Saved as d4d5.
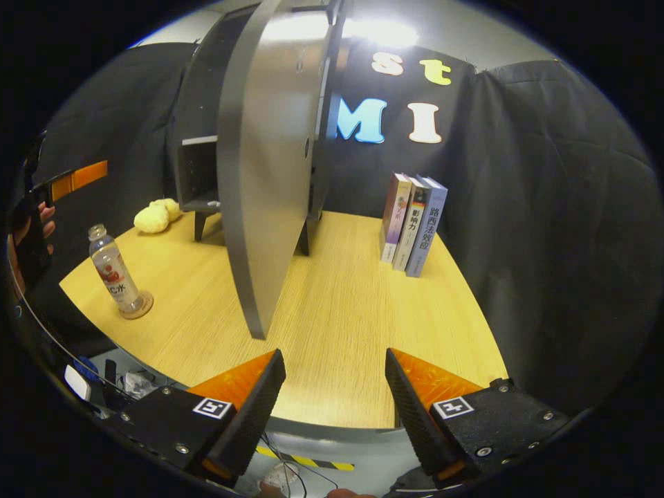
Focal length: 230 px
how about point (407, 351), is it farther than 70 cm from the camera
No
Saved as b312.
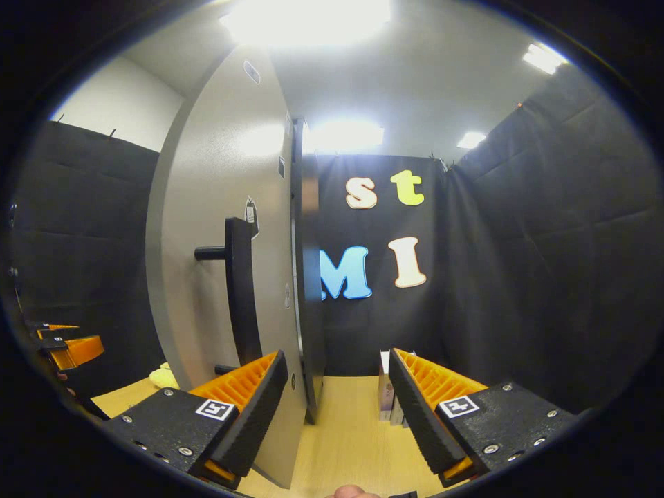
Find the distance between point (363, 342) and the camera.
Point (363, 342) sits about 98.7 cm away.
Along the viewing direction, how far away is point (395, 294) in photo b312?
The depth is 105.9 cm.
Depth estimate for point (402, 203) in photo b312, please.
Estimated at 124.8 cm.
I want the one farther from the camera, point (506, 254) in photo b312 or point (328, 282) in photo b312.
Point (328, 282) in photo b312 is the farther one.
